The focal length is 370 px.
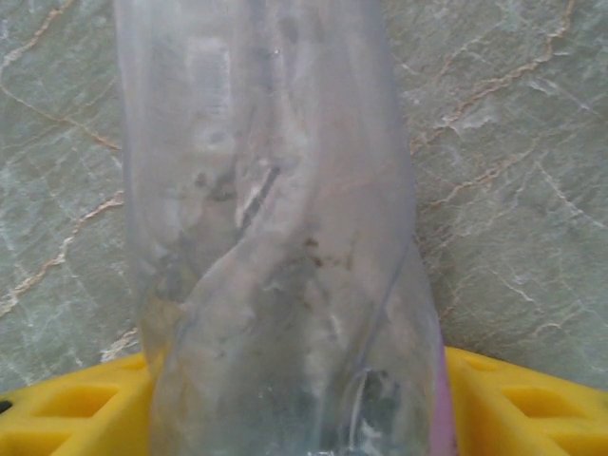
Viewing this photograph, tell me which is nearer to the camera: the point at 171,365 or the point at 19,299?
the point at 171,365

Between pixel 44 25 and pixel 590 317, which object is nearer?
pixel 590 317

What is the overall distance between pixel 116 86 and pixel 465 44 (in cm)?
10.6

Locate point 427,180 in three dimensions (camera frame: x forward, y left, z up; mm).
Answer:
(96, -31, 11)

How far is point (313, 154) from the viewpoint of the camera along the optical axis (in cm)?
7.8

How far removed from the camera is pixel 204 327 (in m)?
0.070

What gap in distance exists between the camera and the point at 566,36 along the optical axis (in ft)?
0.298

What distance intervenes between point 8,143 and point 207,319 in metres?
0.113

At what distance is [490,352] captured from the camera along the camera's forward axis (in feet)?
0.298

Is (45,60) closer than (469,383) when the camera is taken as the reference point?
No

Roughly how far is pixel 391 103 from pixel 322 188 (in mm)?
38

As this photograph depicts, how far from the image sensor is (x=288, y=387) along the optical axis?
0.216 ft

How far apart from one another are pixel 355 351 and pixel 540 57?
85 millimetres

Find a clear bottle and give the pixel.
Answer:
[275,238]

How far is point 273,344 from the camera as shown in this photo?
0.067 metres

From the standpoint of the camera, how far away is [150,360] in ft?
0.263

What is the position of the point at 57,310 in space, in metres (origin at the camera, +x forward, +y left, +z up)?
(0.120, 0.082, -0.028)

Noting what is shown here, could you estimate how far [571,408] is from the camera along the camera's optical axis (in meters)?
0.065
